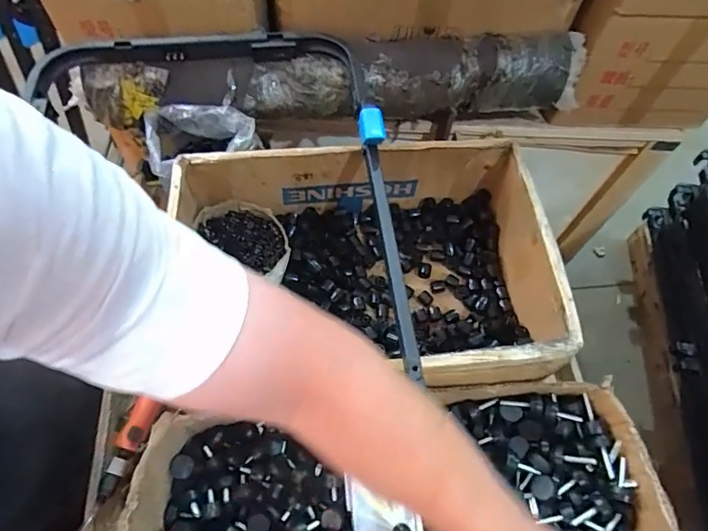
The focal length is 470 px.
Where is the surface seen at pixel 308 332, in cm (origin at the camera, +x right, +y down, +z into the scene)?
(-3.1, 4.6, 32.6)

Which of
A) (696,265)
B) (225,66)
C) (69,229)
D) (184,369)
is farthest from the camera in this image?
(696,265)

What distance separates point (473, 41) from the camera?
828 mm

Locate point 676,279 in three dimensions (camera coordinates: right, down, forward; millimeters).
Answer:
(1017, 46, 1480)

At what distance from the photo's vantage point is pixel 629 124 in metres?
1.006

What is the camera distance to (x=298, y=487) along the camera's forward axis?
59.2 centimetres

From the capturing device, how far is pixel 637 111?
3.200 ft

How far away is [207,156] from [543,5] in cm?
61.0

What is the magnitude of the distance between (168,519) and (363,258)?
0.466 metres

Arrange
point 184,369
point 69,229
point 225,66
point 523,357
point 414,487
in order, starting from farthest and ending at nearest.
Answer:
point 225,66 > point 523,357 > point 414,487 > point 184,369 > point 69,229

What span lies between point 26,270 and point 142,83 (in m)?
0.676

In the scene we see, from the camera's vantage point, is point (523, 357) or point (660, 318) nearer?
point (523, 357)

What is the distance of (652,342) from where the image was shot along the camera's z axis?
1.449 m

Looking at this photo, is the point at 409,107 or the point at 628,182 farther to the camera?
the point at 628,182

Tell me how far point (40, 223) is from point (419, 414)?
0.267m

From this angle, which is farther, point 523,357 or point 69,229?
point 523,357

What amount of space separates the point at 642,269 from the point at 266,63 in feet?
4.669

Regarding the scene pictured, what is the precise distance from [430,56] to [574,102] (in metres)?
0.295

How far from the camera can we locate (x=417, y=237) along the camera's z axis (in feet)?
2.685

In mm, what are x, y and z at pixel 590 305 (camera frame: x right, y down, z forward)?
(777, 131, 1540)

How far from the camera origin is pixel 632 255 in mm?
1649

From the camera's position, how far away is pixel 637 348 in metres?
1.499

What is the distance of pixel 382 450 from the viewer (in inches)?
12.92
